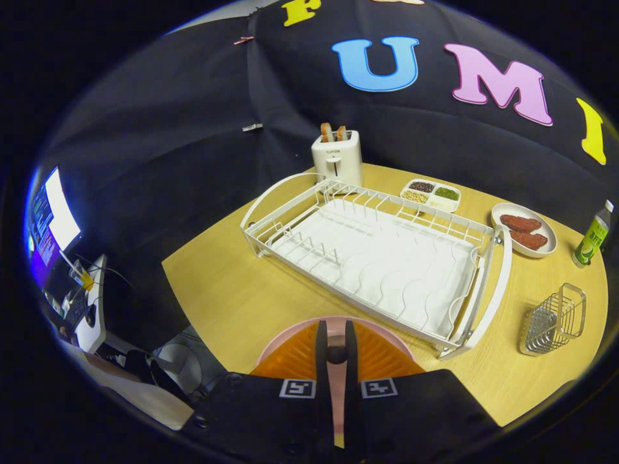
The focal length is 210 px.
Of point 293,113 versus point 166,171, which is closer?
point 166,171

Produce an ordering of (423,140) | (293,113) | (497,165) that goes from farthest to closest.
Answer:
1. (293,113)
2. (423,140)
3. (497,165)

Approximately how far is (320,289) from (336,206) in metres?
0.247

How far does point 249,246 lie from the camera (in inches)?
18.10

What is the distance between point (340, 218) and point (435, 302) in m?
0.280

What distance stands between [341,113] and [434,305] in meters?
0.783

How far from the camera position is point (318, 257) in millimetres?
374

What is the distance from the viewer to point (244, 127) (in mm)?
804

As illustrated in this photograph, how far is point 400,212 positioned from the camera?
43.5 cm

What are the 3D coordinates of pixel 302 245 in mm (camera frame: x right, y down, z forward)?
(-14, 31, 412)

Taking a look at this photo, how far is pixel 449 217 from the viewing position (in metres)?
0.312

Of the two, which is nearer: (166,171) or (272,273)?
(272,273)

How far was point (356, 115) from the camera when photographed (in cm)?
65.3

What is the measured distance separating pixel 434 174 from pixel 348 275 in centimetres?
55.2

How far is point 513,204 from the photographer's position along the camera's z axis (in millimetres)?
352

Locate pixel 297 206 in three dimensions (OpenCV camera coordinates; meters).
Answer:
(-0.030, -0.072, 0.516)

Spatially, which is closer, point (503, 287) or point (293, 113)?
point (503, 287)

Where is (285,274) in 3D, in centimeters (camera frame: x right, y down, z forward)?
(-4.2, 8.5, 36.1)

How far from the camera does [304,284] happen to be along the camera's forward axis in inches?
13.13

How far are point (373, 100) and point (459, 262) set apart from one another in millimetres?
647

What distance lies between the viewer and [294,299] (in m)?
0.312

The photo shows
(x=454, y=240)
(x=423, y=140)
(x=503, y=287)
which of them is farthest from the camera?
(x=423, y=140)

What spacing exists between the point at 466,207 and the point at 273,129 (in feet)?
2.769
